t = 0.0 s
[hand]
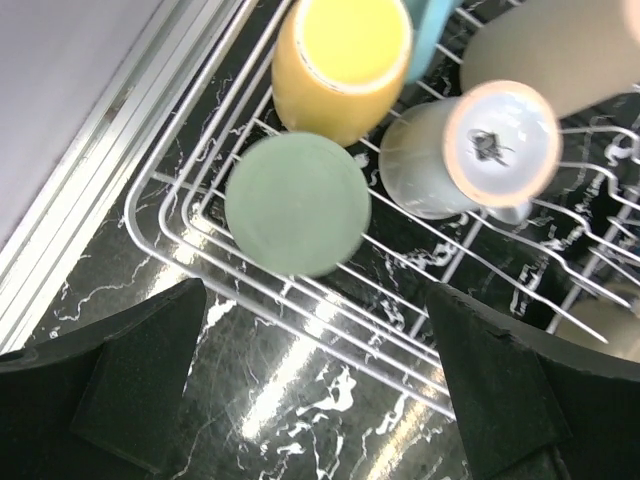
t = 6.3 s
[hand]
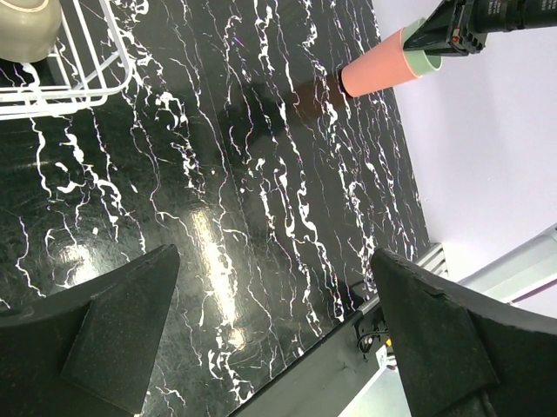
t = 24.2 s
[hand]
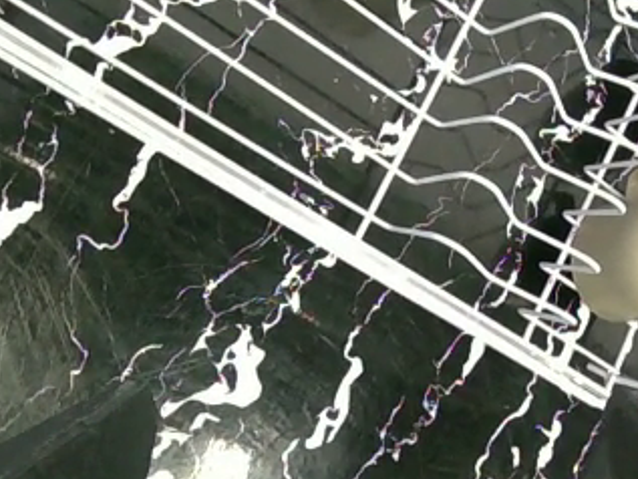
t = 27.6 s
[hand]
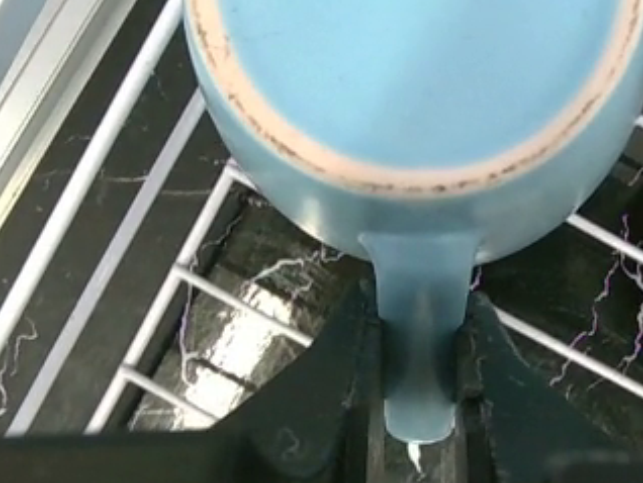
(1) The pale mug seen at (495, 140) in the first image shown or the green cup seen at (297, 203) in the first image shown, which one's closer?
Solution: the green cup
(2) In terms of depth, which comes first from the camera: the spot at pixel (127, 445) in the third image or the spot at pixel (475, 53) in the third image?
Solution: the spot at pixel (127, 445) in the third image
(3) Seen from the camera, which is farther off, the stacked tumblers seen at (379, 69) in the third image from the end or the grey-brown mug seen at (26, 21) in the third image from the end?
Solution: the stacked tumblers
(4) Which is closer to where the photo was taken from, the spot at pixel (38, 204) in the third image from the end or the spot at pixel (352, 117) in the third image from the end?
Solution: the spot at pixel (38, 204) in the third image from the end
